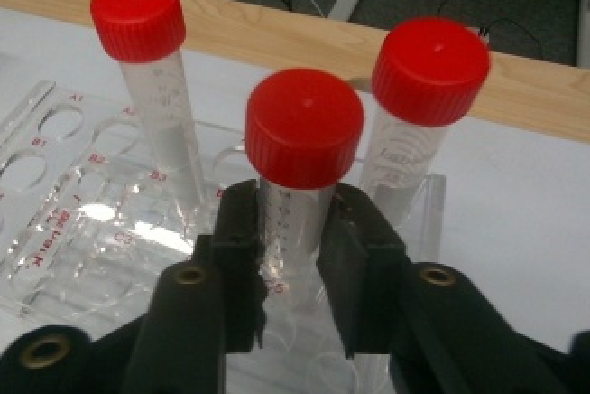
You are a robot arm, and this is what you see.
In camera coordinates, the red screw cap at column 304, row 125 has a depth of 5 centimetres.
